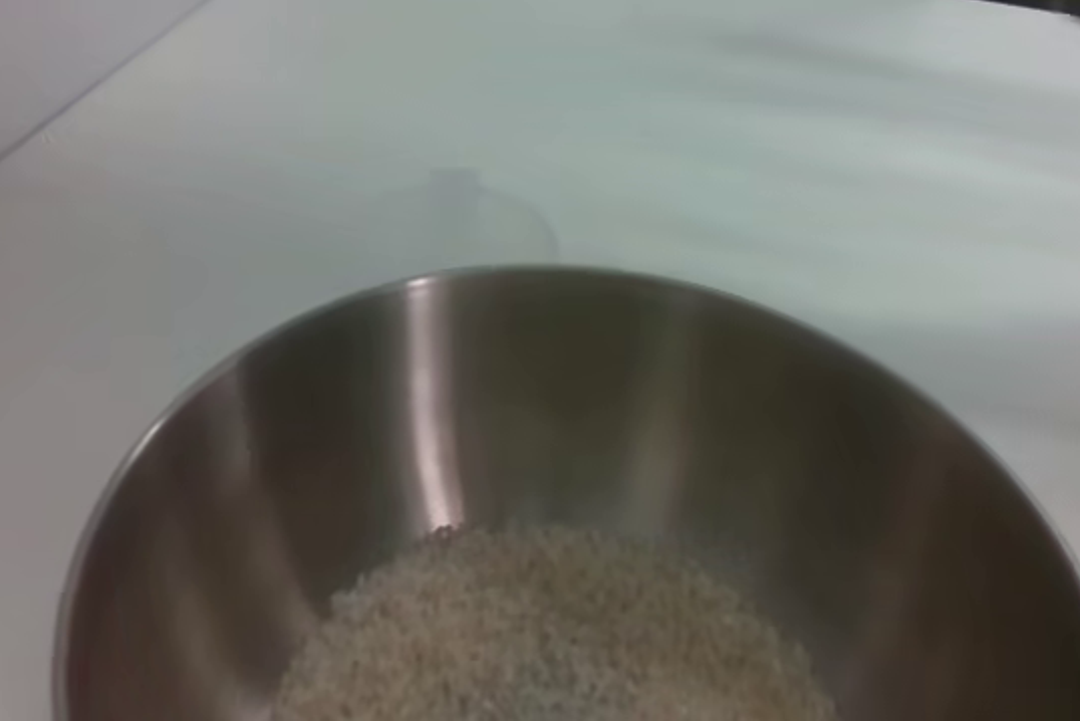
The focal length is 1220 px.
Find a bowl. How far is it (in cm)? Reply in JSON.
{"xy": [454, 422], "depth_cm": 37.9}
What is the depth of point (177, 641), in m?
0.30
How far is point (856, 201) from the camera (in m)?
0.55
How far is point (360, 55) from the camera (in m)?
0.65
